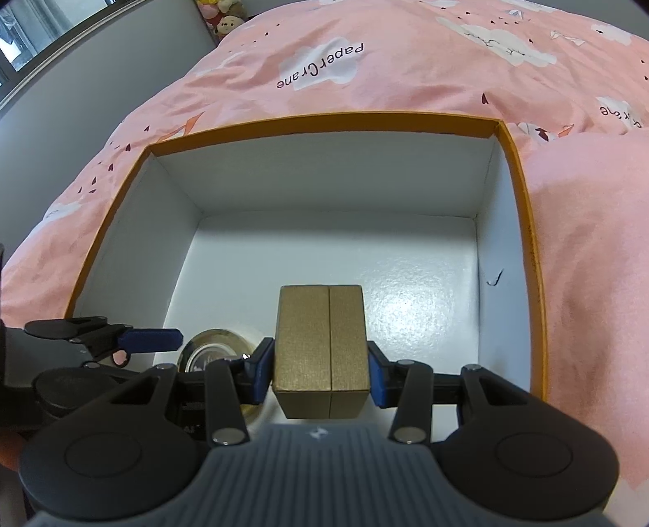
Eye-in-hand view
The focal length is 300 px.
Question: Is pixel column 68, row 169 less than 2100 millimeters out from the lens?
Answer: yes

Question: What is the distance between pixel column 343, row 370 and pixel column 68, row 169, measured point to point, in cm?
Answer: 151.5 centimeters

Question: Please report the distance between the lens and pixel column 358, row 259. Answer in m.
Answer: 0.268 meters

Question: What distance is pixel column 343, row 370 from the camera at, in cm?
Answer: 12.2 centimeters

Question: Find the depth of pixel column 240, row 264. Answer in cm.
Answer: 29.3 centimeters

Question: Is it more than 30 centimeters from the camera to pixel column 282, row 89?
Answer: yes

